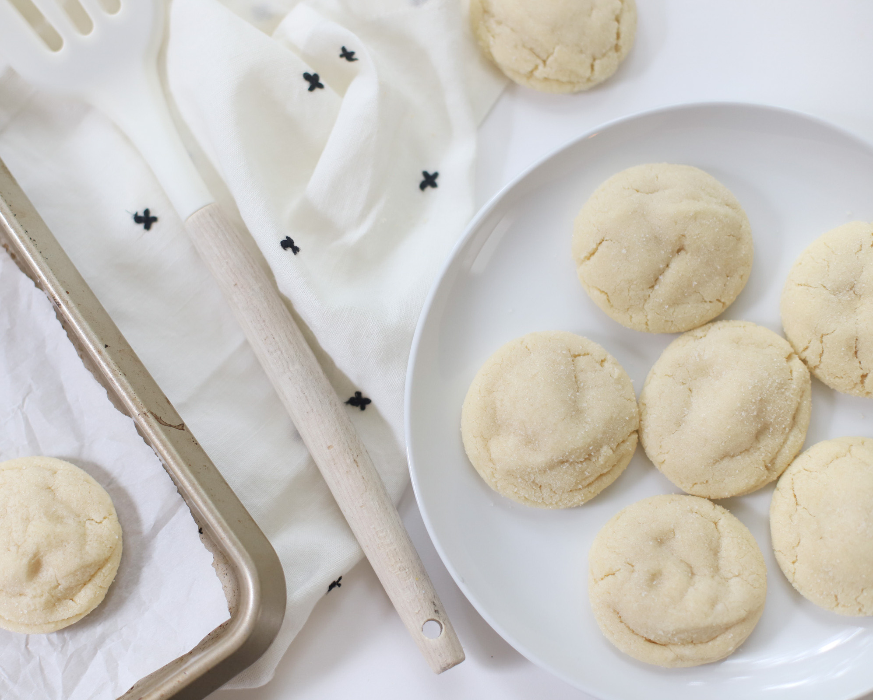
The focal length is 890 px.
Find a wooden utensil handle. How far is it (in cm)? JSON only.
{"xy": [325, 430], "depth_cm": 36.0}
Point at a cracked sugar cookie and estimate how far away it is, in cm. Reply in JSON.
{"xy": [726, 408], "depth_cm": 33.8}
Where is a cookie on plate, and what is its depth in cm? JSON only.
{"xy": [550, 420], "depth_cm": 34.1}
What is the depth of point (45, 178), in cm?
37.3
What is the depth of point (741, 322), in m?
0.353
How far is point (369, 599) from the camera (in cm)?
38.9
